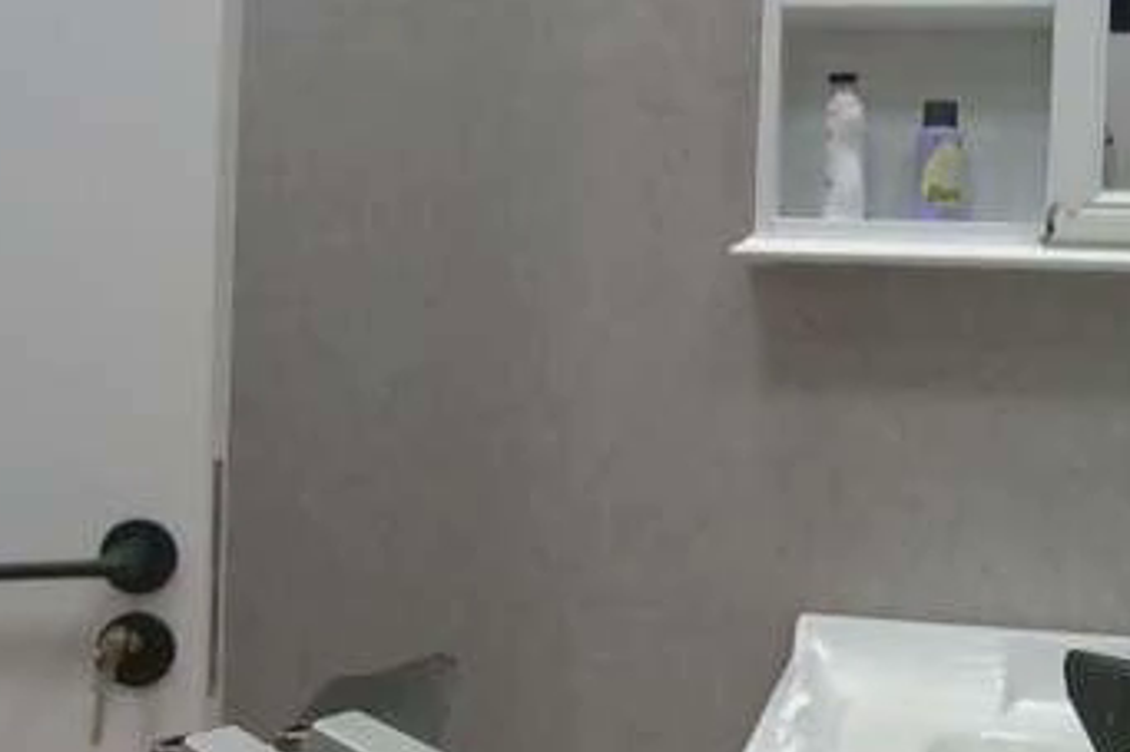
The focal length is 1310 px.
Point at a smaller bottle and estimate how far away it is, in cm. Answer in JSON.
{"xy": [942, 154], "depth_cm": 125.3}
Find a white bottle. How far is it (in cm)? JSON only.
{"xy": [846, 114], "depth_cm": 127.0}
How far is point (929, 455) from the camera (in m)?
1.338
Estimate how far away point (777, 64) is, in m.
1.258
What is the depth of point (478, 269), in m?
1.424
